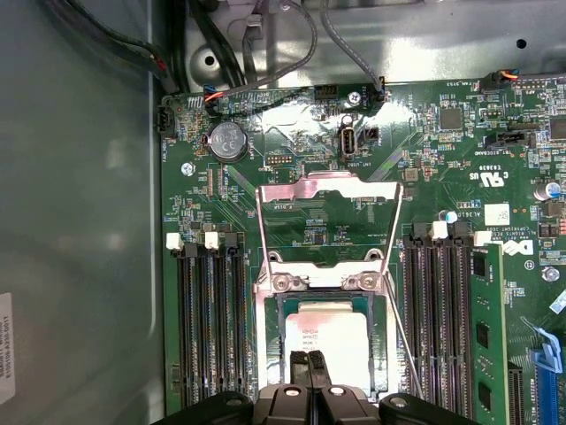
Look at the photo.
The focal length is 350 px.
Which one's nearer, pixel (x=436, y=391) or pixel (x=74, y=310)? pixel (x=74, y=310)
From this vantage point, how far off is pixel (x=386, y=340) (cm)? 18.8
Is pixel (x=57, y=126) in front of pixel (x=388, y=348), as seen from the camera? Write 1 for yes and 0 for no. 1
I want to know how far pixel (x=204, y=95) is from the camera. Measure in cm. 18.1
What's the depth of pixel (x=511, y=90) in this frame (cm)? 18.9
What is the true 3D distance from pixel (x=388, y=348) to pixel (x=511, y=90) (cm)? 15.5
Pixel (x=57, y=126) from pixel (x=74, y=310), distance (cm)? 6.6
